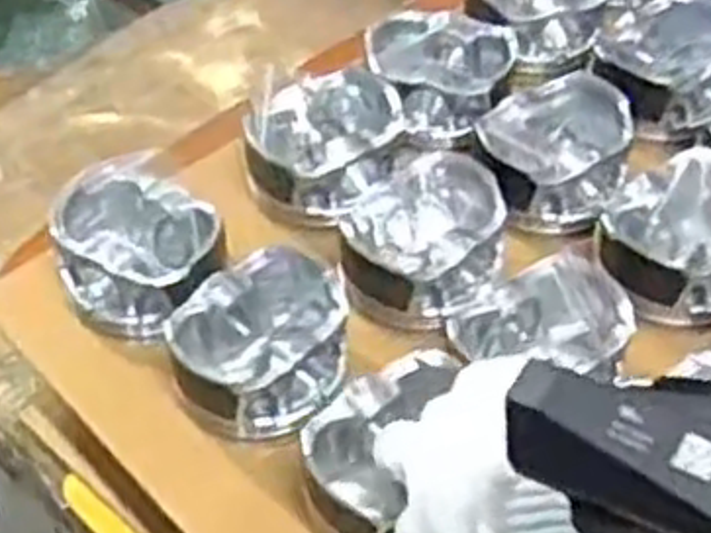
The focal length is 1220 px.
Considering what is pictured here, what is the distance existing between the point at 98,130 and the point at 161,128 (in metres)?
0.040

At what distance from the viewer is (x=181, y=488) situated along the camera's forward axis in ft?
1.748

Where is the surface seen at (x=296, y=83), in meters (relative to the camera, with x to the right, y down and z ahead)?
(-0.031, -0.096, 0.637)

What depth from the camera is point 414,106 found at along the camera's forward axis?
66.1 cm

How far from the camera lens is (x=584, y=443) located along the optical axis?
33.6cm

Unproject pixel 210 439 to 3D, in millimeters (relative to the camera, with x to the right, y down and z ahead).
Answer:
(-66, 79, 550)

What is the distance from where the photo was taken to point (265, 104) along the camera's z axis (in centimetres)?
62.2

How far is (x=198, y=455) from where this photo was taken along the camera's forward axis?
0.544 metres

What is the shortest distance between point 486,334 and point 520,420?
204 millimetres

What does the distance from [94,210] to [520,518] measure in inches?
11.54

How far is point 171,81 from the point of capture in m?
0.800

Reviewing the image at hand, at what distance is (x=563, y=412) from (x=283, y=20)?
0.581 metres

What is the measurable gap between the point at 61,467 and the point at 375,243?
198 millimetres

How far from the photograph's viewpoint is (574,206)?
62.3cm

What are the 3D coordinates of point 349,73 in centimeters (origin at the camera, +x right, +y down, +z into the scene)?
(-0.3, -10.2, 64.5)

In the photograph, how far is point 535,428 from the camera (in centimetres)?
34.6

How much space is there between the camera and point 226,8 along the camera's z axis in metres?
0.875
